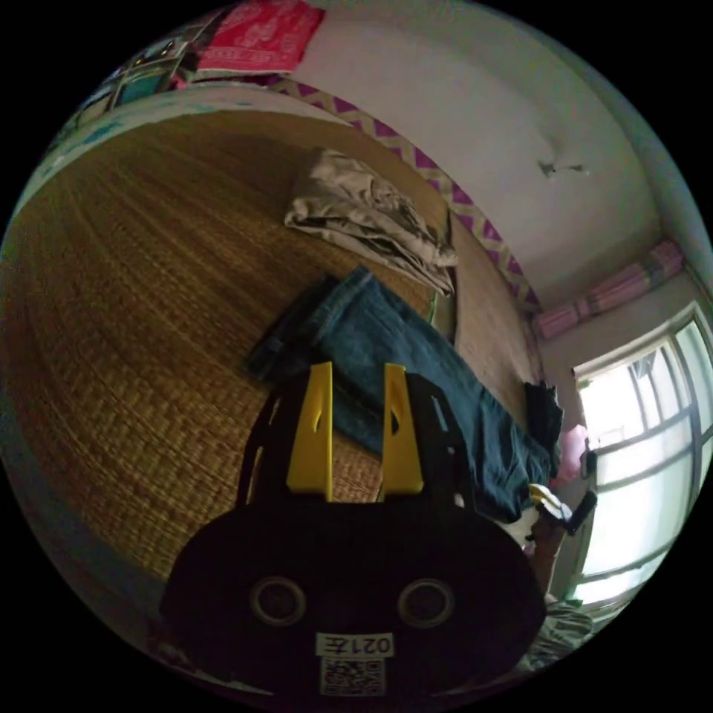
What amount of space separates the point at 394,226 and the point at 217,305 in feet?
0.800

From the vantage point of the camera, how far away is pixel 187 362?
0.406 feet

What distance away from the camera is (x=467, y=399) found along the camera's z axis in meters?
0.333

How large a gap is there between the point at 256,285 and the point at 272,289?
0.016 meters

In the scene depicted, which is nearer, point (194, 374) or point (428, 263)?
point (194, 374)

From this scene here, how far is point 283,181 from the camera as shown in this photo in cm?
24.6

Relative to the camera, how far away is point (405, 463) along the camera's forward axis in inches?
2.67

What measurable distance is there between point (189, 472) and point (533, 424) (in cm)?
85.8

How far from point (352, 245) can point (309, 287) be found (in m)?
0.105

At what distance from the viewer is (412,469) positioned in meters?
0.065

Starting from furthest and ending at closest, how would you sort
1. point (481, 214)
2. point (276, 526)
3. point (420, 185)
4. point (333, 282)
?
point (481, 214), point (420, 185), point (333, 282), point (276, 526)

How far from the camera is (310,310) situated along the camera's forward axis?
190 millimetres

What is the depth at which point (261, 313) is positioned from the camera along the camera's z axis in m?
0.171

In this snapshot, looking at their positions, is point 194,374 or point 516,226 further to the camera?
point 516,226

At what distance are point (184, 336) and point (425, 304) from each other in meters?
0.326

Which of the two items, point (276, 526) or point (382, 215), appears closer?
point (276, 526)

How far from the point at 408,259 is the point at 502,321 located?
644 mm

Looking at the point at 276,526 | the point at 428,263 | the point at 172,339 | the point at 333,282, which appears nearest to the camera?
the point at 276,526

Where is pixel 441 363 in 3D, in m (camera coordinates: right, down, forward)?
(0.121, -0.001, 0.303)

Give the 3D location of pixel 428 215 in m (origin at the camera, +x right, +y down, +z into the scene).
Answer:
(0.244, -0.532, 0.619)

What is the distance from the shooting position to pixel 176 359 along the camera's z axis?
11.9cm

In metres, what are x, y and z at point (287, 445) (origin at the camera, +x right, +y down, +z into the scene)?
(-0.027, 0.031, 0.073)

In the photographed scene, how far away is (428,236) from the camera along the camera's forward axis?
36.2 cm
